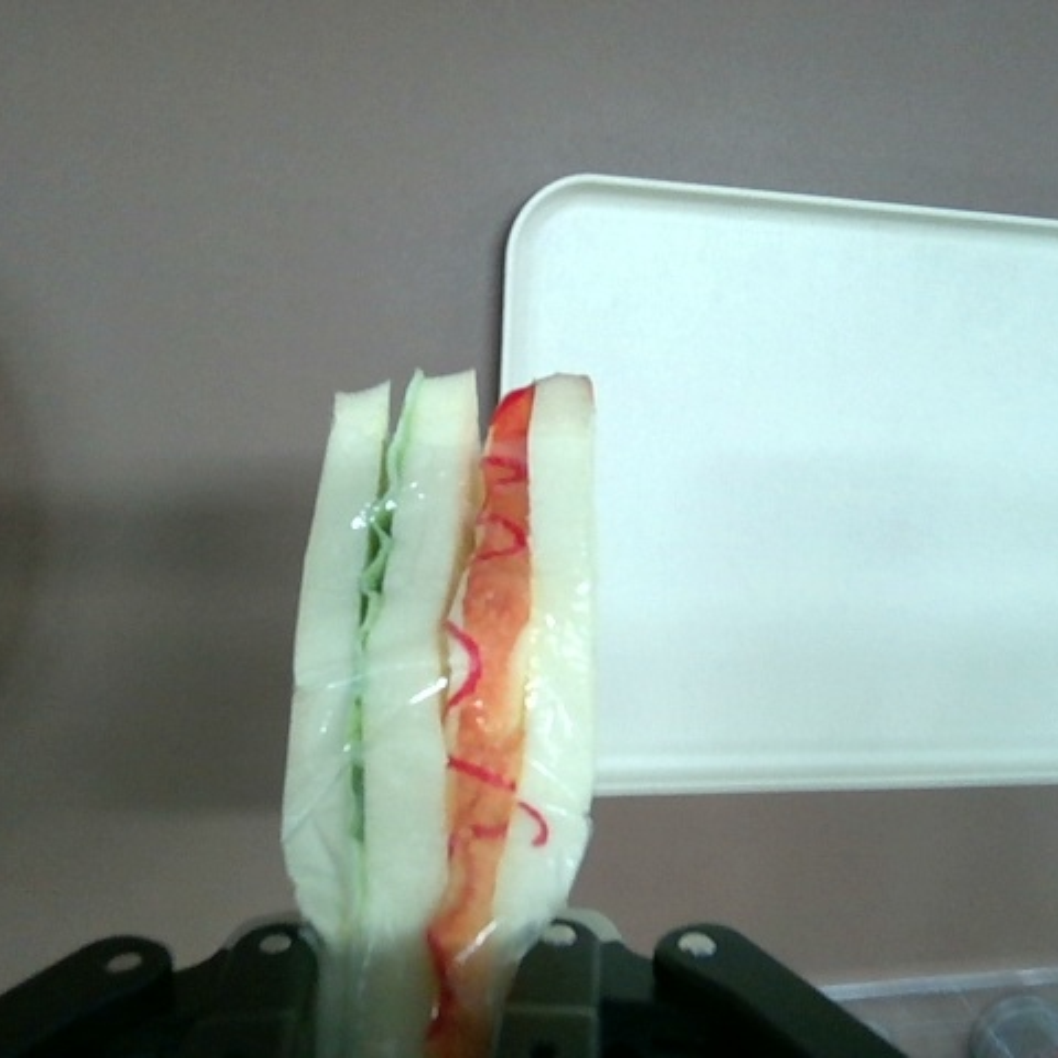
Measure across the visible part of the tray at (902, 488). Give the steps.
True size ≈ 27.3 cm
Edge pixels: (876, 203), (876, 787)
Size in the image = 787 − 203 = 584 px
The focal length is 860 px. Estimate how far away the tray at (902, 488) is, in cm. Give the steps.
Distance from the camera = focal length × true size / size in the image = 860 × 27.3 / 584 = 40.2 cm
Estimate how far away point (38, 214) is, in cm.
32.5
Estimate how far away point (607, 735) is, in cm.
39.1
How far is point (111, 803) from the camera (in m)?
0.364
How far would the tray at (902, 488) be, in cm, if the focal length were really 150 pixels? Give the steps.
Distance from the camera = focal length × true size / size in the image = 150 × 27.3 / 584 = 7.0 cm
